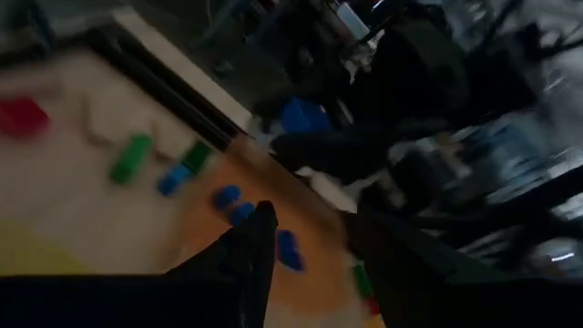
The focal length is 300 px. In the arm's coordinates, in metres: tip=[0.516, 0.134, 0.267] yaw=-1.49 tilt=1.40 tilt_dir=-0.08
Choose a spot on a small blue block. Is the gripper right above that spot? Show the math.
Small blue block: at (228, 195)
Going straight down, the gripper lands: below the picture
Offset right in the picture ≈ 0.051 m
Offset up in the picture ≈ 0.250 m
Picture right, in the arm's axes = (cos(yaw), sin(yaw)) = (cos(-1.49), sin(-1.49)) = (0.081, -0.997)
Picture up, in the arm's axes = (-sin(yaw), cos(yaw)) = (0.997, 0.081)
Move = offset right × picture right + offset up × picture up = 0.051 × (0.081, -0.997) + 0.250 × (0.997, 0.081) = (0.253, -0.031) m
New position = tip + move = (0.516, 0.134) + (0.253, -0.031) = (0.769, 0.103) m
Distance to move = √(0.253² + (-0.031)²) = 0.255 m
Lined up (within 0.02 m)? 0.255 ≥ 0.02, so no
